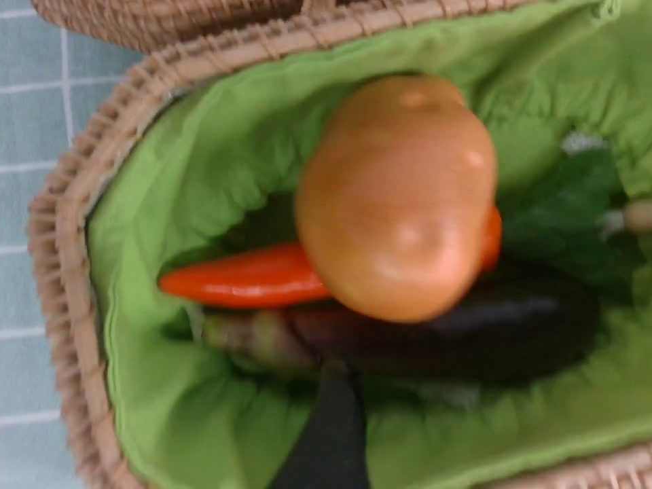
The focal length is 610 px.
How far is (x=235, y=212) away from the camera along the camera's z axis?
0.243 m

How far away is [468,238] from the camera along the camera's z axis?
0.194 meters

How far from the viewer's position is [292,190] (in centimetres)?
25.8

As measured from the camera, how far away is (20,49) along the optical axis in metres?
0.304

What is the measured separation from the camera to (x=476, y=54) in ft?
0.698

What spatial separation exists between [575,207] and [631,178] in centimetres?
2.7

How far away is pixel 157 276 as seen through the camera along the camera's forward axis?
0.224 meters

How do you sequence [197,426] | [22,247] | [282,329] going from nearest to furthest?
[197,426]
[282,329]
[22,247]

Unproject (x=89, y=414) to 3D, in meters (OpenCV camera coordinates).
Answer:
(-0.063, 0.045, 0.161)

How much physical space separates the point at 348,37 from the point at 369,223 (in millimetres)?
55

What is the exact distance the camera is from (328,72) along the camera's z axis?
0.620ft

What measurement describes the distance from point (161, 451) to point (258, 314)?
7.2cm

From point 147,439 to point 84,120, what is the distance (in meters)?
0.181

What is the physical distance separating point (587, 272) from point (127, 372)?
0.194 m

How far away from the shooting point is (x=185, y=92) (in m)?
0.175

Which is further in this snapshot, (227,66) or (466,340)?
(466,340)

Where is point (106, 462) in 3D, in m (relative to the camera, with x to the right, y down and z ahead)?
(-0.057, 0.056, 0.156)

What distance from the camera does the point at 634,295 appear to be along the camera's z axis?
0.266 m

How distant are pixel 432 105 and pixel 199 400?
0.127 metres

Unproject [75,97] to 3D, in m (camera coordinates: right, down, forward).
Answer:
(-0.124, -0.073, 0.302)

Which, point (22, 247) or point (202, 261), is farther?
point (22, 247)

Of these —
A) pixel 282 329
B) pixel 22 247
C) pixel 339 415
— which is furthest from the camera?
pixel 22 247

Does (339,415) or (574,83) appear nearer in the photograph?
(339,415)
